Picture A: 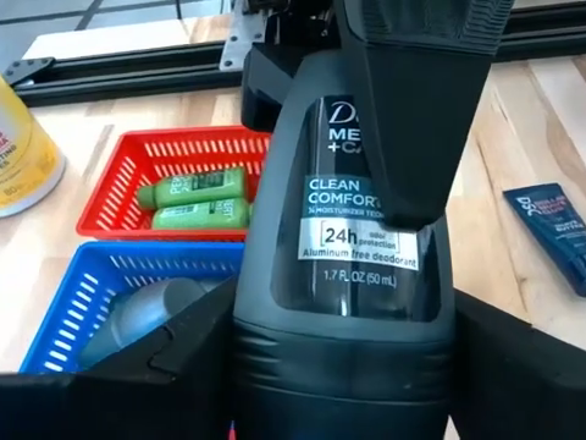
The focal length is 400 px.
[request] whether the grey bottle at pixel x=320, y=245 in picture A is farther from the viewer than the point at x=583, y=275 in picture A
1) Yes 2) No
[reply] 2
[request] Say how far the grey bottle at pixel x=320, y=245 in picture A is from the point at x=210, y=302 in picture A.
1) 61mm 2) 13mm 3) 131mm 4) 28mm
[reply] 4
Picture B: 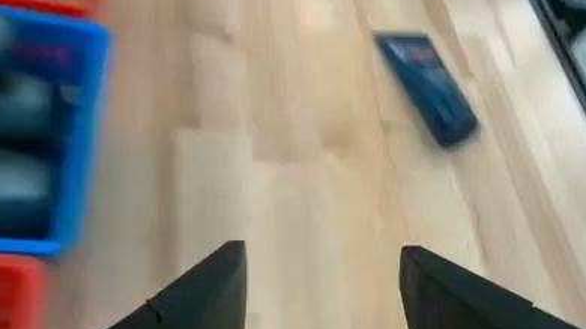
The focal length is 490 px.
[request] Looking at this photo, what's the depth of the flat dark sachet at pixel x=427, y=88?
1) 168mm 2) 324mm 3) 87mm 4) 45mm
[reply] 2
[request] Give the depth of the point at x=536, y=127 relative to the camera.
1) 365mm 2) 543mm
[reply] 1
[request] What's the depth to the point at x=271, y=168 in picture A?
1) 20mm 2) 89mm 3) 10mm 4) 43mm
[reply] 2
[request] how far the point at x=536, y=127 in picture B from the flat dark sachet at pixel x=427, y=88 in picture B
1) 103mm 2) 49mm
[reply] 1
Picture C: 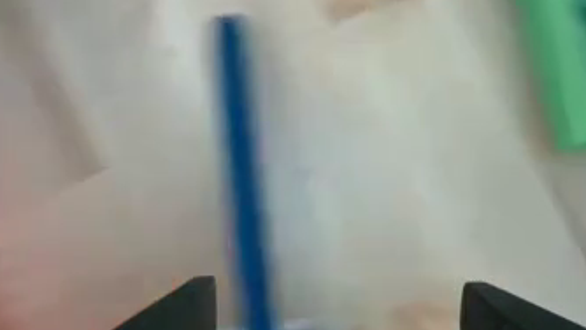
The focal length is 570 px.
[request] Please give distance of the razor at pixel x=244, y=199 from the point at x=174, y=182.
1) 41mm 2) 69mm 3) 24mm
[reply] 3
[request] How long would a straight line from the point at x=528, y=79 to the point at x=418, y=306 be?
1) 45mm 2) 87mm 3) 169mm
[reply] 2
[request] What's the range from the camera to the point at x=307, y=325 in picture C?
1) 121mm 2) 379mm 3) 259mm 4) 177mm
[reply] 4
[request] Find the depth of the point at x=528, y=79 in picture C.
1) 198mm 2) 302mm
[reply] 1
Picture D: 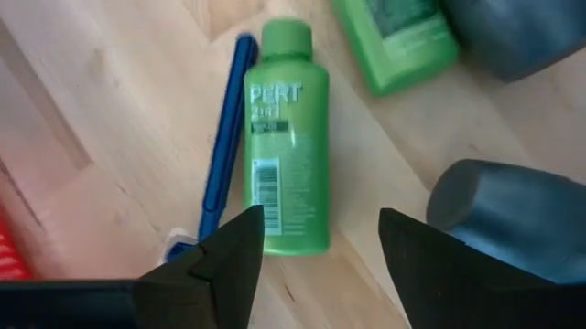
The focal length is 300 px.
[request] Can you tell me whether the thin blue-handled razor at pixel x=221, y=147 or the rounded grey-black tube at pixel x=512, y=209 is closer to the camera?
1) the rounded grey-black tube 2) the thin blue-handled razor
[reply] 1
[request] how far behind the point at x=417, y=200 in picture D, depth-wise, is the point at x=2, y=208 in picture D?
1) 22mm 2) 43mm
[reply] 1
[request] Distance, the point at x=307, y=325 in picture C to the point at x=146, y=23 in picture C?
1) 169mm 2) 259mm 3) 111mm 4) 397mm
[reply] 3
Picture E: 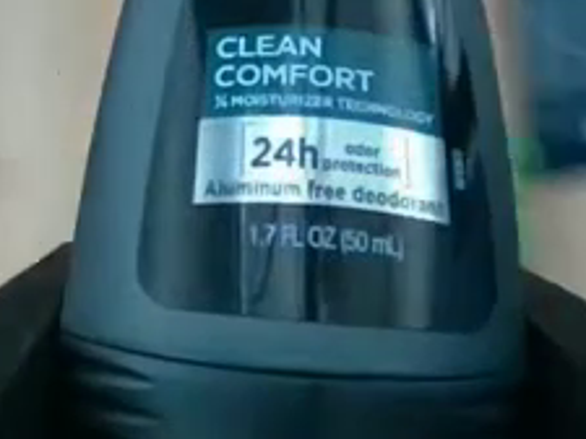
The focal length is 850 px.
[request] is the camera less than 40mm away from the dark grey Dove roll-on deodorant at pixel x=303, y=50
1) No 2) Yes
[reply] 1
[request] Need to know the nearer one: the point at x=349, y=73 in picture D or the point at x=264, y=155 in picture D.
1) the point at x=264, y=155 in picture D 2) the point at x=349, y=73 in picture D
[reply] 1
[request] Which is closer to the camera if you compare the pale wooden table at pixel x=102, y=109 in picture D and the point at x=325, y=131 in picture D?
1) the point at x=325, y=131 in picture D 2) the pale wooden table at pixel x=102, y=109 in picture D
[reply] 1
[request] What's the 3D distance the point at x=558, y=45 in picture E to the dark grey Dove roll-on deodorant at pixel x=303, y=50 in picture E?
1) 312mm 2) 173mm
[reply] 2
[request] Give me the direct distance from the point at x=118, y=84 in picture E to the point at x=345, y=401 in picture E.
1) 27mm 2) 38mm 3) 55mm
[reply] 2
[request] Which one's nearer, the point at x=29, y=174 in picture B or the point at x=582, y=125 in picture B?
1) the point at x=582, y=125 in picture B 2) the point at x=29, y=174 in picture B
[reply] 2
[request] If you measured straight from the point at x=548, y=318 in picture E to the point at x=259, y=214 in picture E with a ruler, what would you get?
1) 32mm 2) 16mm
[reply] 1
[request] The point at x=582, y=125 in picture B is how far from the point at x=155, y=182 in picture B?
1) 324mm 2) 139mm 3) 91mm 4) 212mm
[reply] 1
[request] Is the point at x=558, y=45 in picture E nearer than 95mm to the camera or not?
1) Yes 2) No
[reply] 2
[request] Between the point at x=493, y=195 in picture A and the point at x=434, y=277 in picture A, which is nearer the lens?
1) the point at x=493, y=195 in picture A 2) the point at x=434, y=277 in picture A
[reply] 2
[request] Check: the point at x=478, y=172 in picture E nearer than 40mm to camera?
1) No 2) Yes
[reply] 1
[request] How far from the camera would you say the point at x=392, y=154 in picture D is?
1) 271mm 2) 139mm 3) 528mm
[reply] 2
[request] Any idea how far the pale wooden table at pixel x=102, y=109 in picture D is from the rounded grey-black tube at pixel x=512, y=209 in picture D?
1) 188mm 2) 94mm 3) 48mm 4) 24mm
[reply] 1
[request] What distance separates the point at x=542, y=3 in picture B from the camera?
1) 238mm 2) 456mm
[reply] 2
